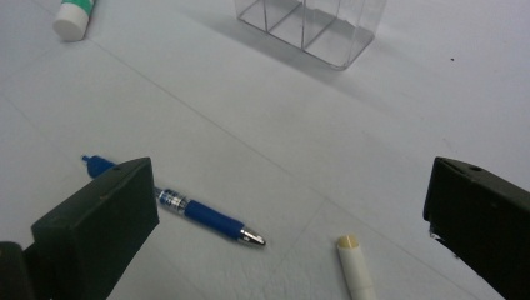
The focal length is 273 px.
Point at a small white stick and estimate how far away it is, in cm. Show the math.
Location: (355, 267)
Endpoints: (342, 272), (366, 265)
Apparent size = √((366 - 342)² + (272 - 265)²) = 25 px
Real size ≈ 1.4 cm
Distance from the camera = focal length · real size / apparent size = 273 · 1.4 / 25 = 15.3 cm
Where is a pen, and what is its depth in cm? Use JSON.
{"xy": [200, 216], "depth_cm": 17.2}
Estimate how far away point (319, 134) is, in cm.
20.5
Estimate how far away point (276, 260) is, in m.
0.165
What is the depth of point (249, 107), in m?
0.222
